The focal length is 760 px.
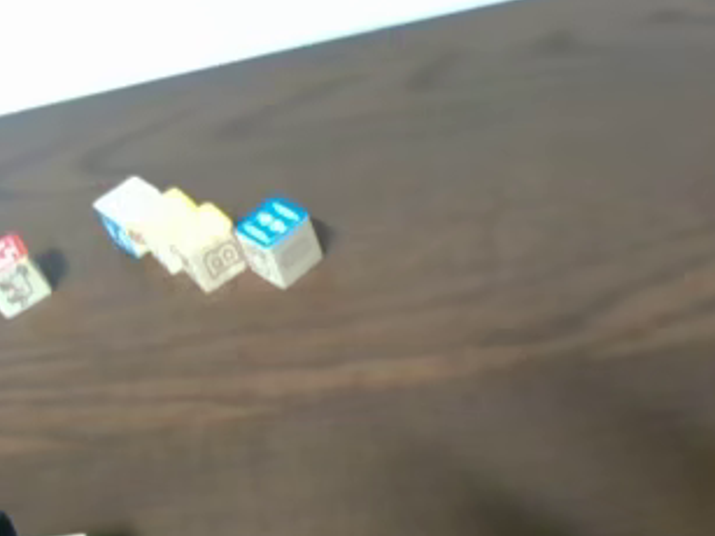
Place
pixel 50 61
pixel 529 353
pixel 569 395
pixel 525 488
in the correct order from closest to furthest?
pixel 525 488 < pixel 569 395 < pixel 529 353 < pixel 50 61

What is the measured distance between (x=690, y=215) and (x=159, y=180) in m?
0.322

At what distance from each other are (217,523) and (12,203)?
31.4 centimetres

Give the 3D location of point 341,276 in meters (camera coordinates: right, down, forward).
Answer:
(-0.008, 0.005, 0.393)

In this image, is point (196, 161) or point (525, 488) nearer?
point (525, 488)

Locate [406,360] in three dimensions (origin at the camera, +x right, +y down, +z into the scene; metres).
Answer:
(0.023, 0.042, 0.343)

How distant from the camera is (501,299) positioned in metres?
0.356

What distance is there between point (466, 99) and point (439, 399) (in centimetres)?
23.4

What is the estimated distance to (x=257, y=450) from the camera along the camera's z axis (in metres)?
0.326

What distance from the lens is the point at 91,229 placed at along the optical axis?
18.75 inches

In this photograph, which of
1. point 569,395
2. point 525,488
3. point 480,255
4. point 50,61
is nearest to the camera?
point 525,488

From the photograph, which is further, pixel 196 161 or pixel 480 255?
pixel 196 161

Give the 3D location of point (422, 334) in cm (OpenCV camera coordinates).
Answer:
(3.1, 3.1, 35.2)

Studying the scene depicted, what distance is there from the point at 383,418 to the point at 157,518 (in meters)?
0.103

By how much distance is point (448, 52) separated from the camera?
1.747ft

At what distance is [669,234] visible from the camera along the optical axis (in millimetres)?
362

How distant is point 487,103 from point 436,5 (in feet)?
0.420

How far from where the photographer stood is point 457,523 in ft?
0.920

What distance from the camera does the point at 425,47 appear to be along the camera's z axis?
54.6 centimetres

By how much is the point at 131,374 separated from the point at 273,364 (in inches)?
2.92

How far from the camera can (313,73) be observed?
0.553 m

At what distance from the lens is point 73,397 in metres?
0.374

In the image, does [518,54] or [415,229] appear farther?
[518,54]
